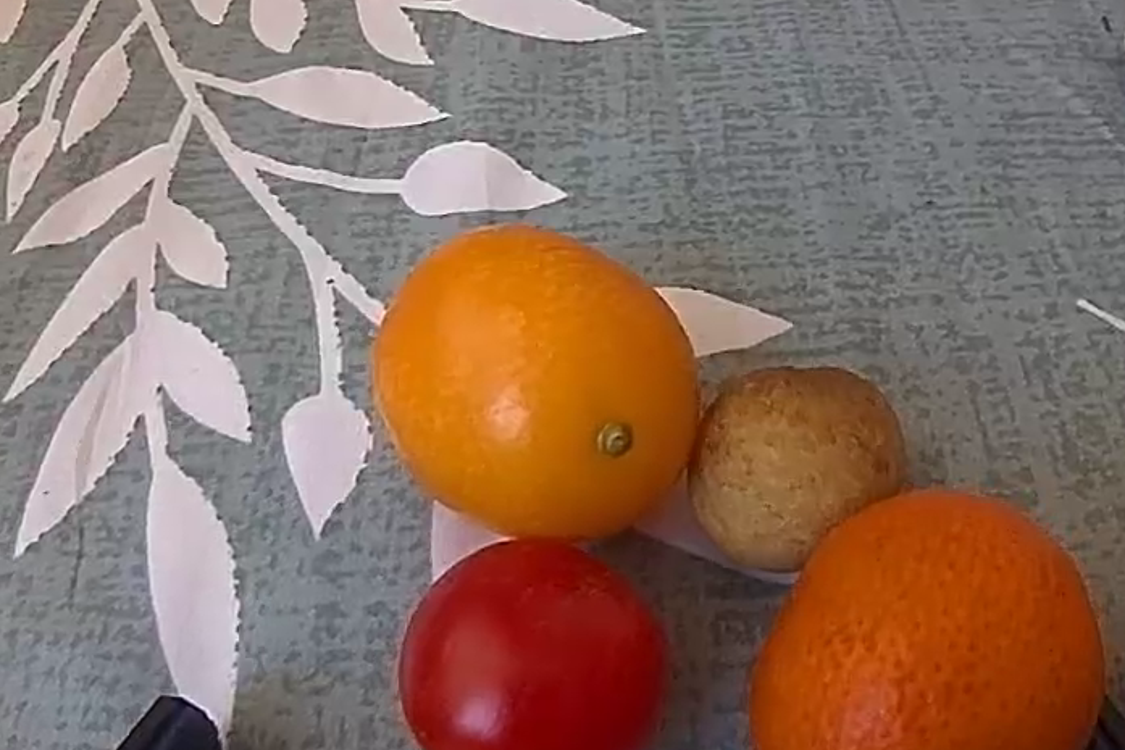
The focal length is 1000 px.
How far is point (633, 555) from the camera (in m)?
0.126
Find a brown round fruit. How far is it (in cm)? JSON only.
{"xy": [796, 465], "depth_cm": 10.8}
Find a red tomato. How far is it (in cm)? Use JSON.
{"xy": [535, 675], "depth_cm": 9.5}
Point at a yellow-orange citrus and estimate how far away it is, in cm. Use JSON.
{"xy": [535, 381], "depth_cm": 10.4}
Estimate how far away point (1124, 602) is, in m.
0.118
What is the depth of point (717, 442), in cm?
11.3
